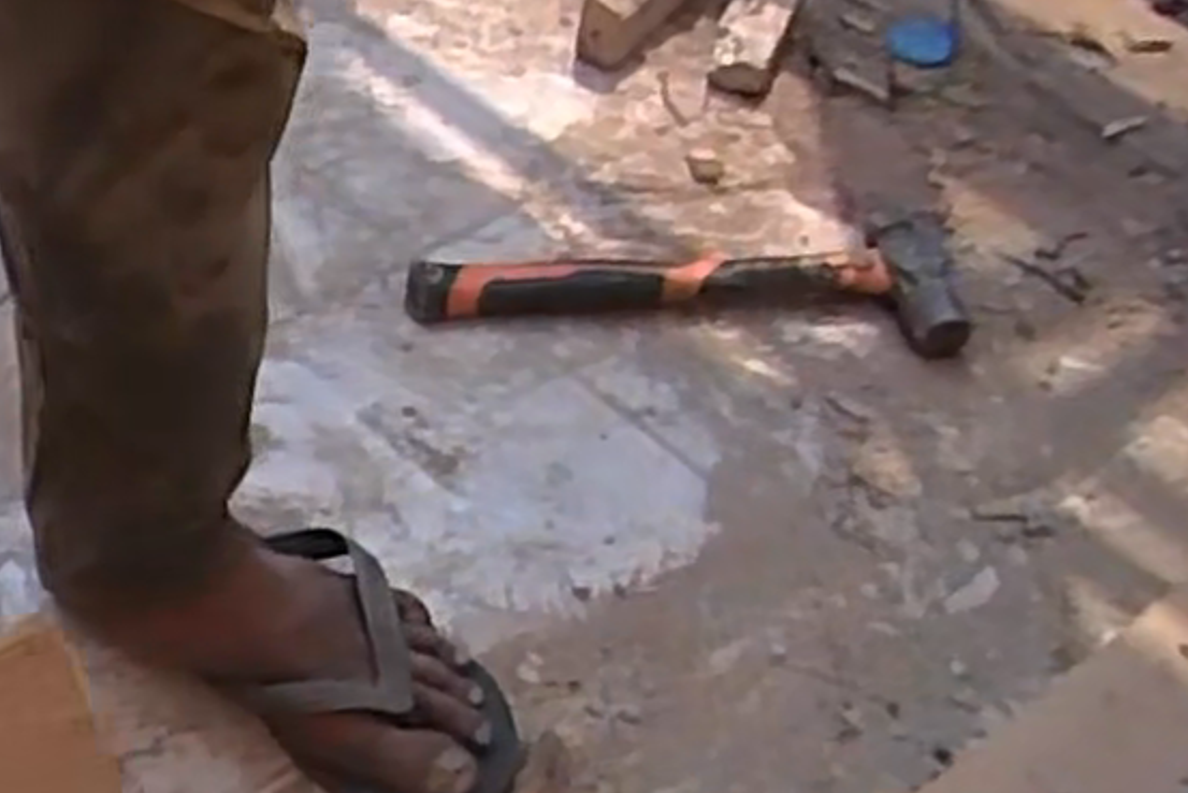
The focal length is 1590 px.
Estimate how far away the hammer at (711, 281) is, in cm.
105.2
